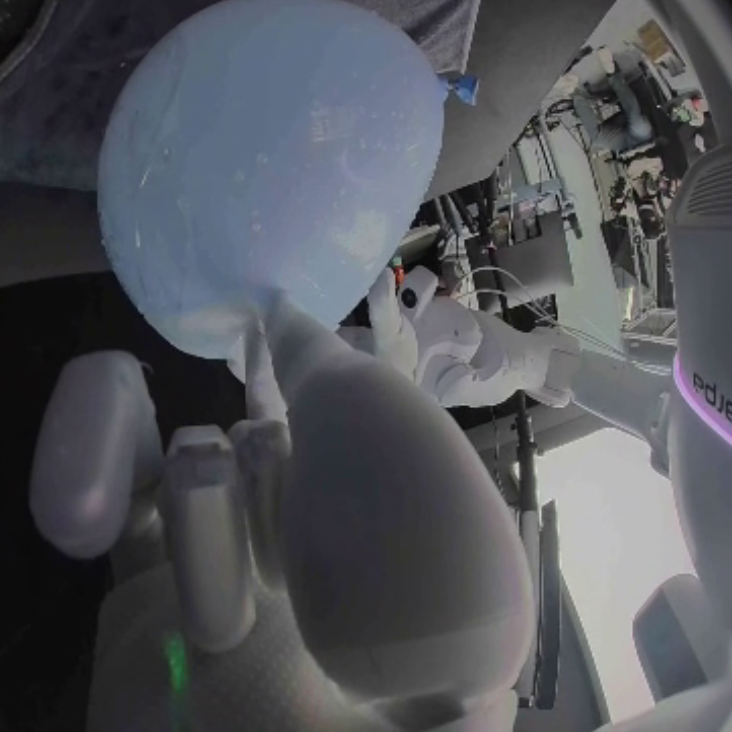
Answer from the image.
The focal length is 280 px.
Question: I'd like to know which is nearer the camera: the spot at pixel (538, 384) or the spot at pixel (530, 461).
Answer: the spot at pixel (538, 384)

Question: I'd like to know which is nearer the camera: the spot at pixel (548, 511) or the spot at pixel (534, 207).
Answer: the spot at pixel (548, 511)

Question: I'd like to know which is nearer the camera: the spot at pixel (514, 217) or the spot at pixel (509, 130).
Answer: the spot at pixel (509, 130)

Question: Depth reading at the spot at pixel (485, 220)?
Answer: 73.2 centimetres

